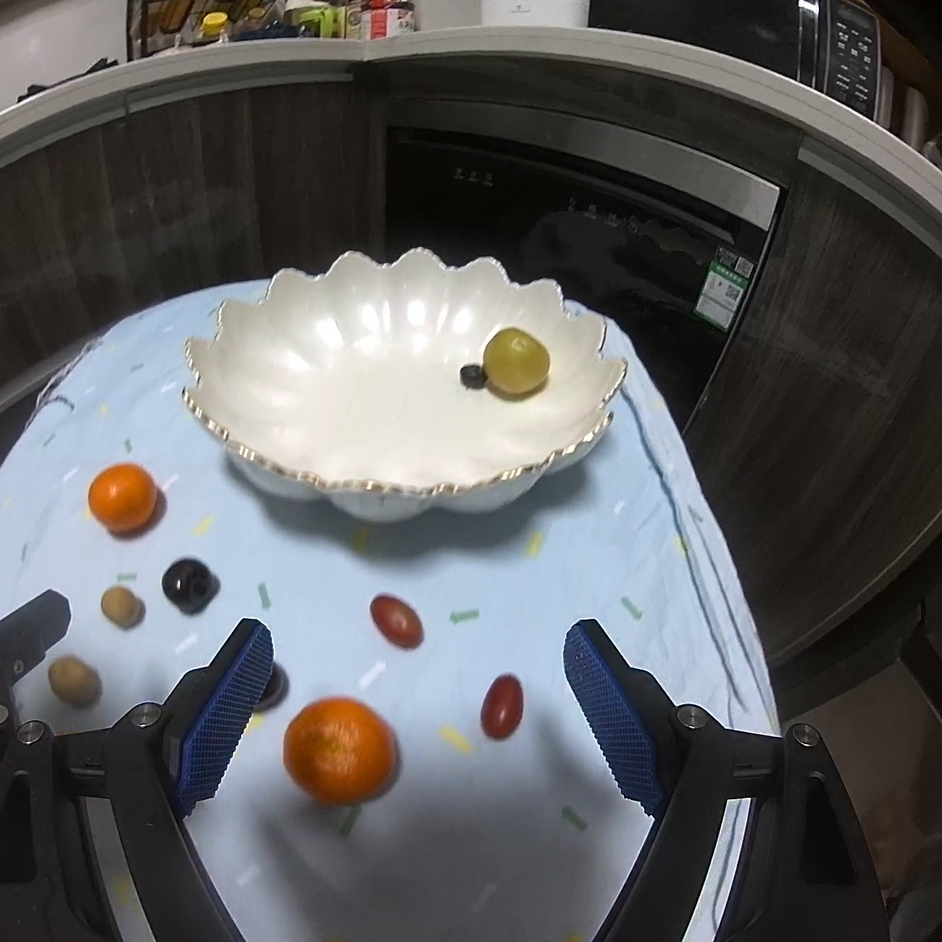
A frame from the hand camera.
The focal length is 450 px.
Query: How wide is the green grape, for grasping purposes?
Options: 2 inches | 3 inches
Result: 2 inches
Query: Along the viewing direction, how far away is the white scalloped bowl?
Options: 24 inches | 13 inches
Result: 13 inches
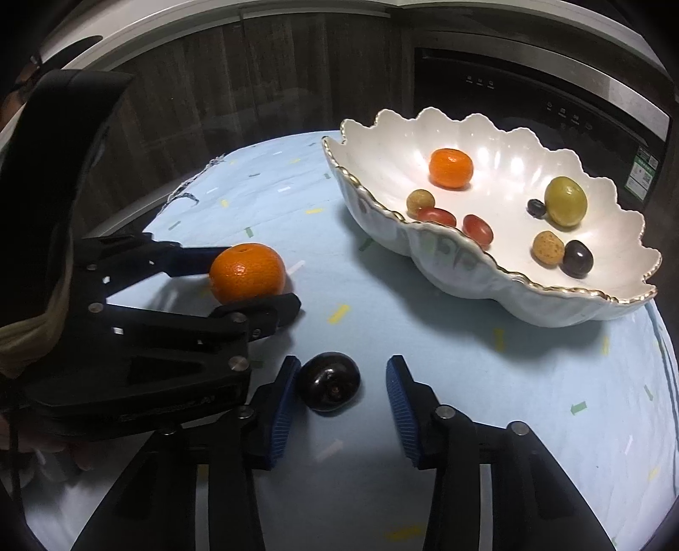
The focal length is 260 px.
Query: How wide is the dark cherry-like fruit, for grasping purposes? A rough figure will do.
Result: 1 inch.
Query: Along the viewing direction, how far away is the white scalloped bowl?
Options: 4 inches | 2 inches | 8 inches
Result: 4 inches
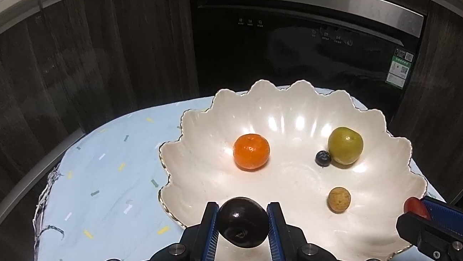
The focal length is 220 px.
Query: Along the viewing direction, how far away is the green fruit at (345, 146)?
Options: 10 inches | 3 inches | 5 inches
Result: 10 inches
